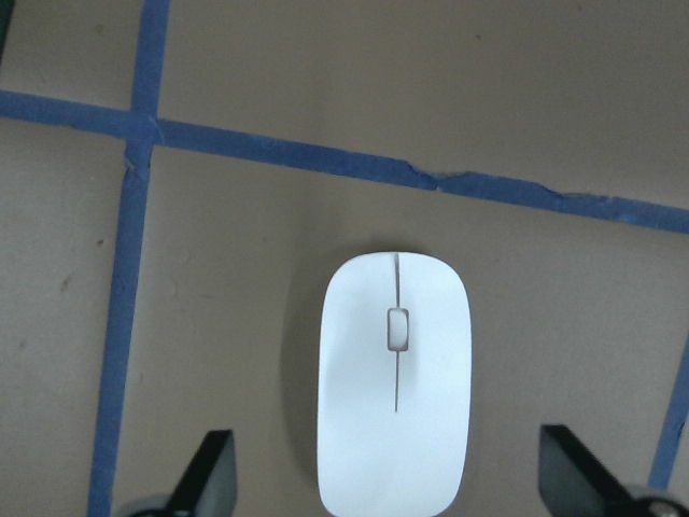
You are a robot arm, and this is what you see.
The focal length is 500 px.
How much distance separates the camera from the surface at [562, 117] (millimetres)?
198
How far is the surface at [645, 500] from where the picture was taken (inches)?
8.8
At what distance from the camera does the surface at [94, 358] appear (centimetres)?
20.0
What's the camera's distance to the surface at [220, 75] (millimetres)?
188
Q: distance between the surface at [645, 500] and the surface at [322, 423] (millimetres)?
155
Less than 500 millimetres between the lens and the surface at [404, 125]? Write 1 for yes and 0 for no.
1
